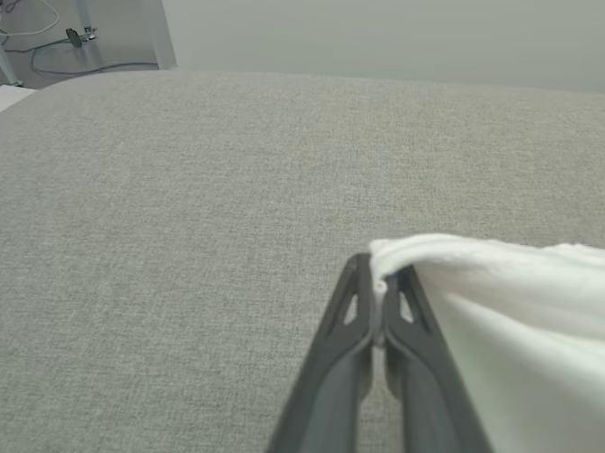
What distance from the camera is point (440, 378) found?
0.223ft

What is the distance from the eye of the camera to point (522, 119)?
323mm

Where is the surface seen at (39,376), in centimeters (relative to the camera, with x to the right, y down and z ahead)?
(-10.8, 6.2, 19.3)

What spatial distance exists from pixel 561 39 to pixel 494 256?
58.7 cm

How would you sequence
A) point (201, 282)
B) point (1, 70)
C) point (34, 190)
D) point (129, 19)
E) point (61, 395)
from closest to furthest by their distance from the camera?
point (61, 395), point (201, 282), point (34, 190), point (1, 70), point (129, 19)

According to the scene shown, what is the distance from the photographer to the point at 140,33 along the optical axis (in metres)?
1.54

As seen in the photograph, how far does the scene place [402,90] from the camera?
374mm

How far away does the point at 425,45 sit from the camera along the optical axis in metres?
0.59

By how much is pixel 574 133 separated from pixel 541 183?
0.08m

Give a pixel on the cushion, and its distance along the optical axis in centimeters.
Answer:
(52,289), 22.6 centimeters

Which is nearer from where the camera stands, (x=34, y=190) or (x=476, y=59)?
(x=34, y=190)

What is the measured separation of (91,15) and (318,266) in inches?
71.89

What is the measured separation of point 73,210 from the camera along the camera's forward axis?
0.883 feet

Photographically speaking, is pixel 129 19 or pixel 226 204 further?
pixel 129 19

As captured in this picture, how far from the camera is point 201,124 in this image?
0.33 metres

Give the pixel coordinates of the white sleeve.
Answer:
(596, 353)

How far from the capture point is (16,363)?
0.20 meters

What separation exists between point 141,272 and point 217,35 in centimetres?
51.5

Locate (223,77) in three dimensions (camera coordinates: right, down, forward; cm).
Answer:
(-7.0, -13.6, 41.4)
